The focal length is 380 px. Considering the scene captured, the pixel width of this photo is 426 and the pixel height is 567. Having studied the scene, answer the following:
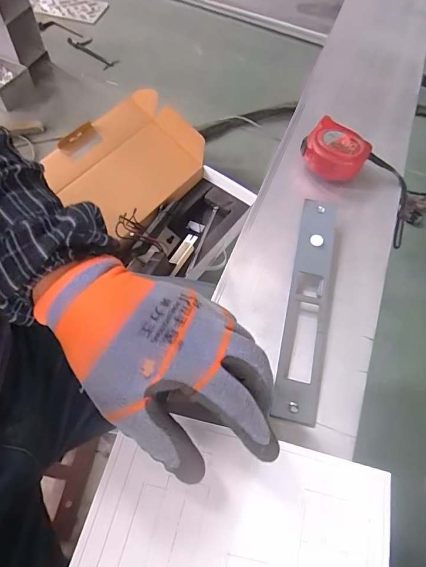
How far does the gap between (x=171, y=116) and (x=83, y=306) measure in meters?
0.984

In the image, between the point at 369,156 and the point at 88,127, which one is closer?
the point at 369,156

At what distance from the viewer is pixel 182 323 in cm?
23.7

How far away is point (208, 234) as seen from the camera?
3.551 ft

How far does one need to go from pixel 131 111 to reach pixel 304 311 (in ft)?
3.273

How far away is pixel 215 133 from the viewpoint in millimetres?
1327

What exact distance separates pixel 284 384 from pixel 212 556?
5.06 inches

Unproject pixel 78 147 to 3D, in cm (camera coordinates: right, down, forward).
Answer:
(-37.3, -37.8, 107.4)

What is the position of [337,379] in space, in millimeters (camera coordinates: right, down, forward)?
(107, 82, 327)

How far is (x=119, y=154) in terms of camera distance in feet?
3.753

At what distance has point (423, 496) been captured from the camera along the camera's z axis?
2.621ft

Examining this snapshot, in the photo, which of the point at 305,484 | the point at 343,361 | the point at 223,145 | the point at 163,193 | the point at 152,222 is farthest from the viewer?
the point at 223,145

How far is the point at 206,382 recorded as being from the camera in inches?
8.87

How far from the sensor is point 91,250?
26.5 centimetres

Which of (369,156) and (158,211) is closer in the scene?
(369,156)

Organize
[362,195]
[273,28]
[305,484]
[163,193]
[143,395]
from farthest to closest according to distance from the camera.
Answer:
[273,28] → [163,193] → [362,195] → [305,484] → [143,395]

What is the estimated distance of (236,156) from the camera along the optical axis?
123.9 cm

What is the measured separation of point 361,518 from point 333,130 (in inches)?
14.65

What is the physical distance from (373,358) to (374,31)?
0.672 m

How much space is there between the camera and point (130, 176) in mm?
1156

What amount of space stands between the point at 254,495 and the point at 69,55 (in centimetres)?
173.6

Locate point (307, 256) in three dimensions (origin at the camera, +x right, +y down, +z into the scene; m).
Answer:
(0.090, -0.026, 0.367)

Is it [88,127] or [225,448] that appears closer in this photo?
[225,448]
